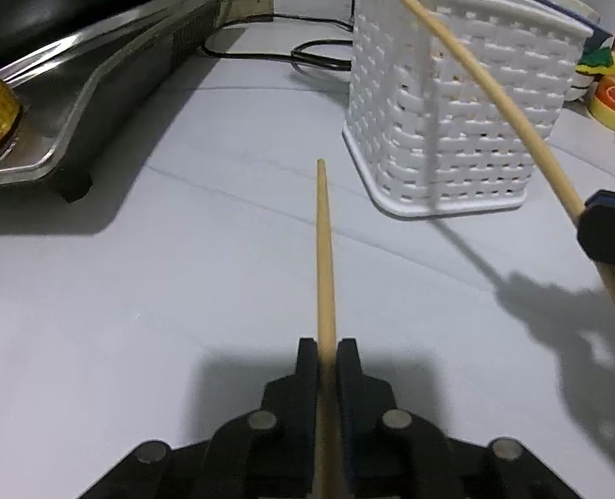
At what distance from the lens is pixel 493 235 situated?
0.570 feet

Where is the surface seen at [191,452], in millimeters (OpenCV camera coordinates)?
(-28, 48, 72)

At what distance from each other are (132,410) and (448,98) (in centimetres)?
17.5

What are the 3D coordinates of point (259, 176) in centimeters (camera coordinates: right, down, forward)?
(-2.8, -4.2, 20.5)

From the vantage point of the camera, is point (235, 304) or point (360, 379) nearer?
point (360, 379)

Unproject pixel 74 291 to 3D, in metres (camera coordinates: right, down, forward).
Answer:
(-0.117, 0.020, 0.152)

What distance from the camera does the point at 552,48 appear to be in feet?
0.355

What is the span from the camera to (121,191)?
0.201 m

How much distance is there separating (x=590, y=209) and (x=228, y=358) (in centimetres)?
13.7

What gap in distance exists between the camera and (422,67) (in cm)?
11.9

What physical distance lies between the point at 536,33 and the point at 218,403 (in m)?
0.192

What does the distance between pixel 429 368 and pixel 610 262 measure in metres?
0.078

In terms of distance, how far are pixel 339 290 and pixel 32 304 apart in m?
0.160

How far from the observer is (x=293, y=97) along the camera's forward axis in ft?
0.903

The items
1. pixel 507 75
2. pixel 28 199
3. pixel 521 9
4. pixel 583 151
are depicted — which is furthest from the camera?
pixel 583 151

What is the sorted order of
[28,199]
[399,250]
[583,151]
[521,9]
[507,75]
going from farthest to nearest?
1. [583,151]
2. [28,199]
3. [399,250]
4. [507,75]
5. [521,9]

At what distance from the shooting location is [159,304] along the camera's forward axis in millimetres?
148

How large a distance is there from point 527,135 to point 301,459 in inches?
4.38

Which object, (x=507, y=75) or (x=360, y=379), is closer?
(x=360, y=379)

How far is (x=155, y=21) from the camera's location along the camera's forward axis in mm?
202

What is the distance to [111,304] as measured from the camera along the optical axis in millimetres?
148

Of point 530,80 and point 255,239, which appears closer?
point 530,80

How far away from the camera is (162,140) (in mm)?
236
